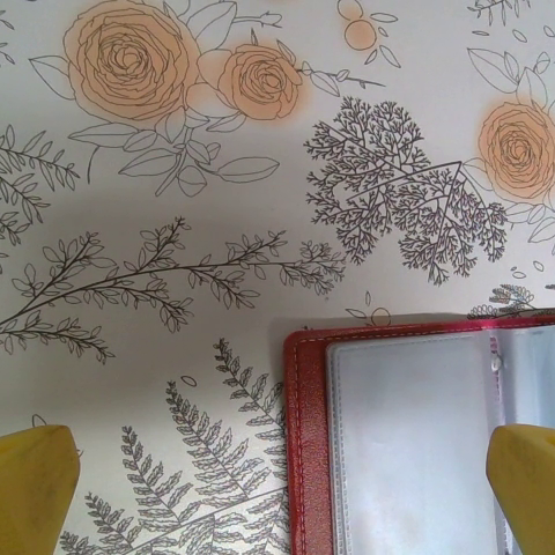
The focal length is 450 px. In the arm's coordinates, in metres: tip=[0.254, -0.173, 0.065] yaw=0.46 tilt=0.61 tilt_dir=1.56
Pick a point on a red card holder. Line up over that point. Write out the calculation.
Red card holder: pixel (308, 439)
Spot straight below the gripper: (249, 400)
Offset right in the picture ≈ 0.018 m
Offset up in the picture ≈ -0.013 m
Picture right, in the arm's axes = (cos(yaw), sin(yaw)) = (cos(0.46), sin(0.46)) = (0.896, 0.444)
Picture up, in the arm's axes = (-sin(yaw), cos(yaw)) = (-0.444, 0.896)
Move = offset right * picture right + offset up * picture up = 0.018 * (0.896, 0.444) + (-0.013) * (-0.444, 0.896) = (0.022, -0.004) m
New position = tip + move = (0.254, -0.173) + (0.022, -0.004) = (0.276, -0.177) m
Distance to move = sqrt(0.022^2 + (-0.004)^2) = 0.022 m
Lined up to begin with (within 0.02 m)? 0.022 >= 0.02, so no
